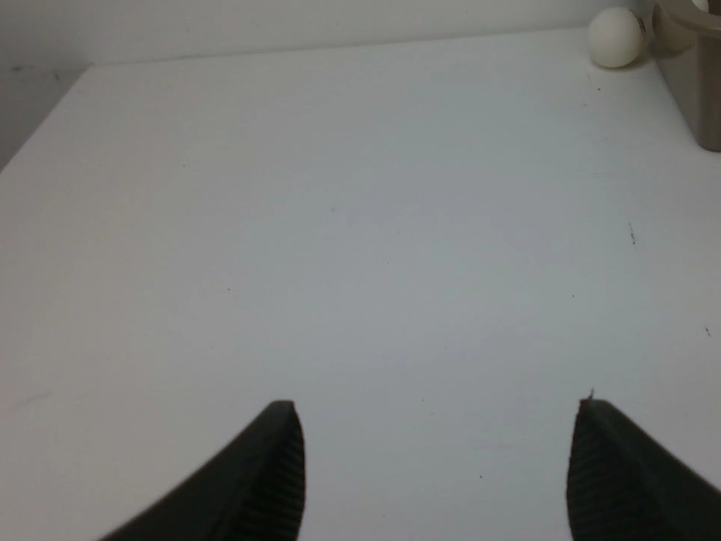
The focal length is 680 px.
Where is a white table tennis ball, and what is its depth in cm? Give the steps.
Pixel: (617, 28)
Edges: (587, 37), (644, 37)
Size in the image = 644 - 587 = 57 px
True size ≈ 3.7 cm
Distance from the camera = focal length × true size / size in the image = 680 × 3.7 / 57 = 44.1 cm
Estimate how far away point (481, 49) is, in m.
0.517
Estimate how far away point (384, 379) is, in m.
0.288
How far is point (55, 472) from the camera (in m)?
0.268
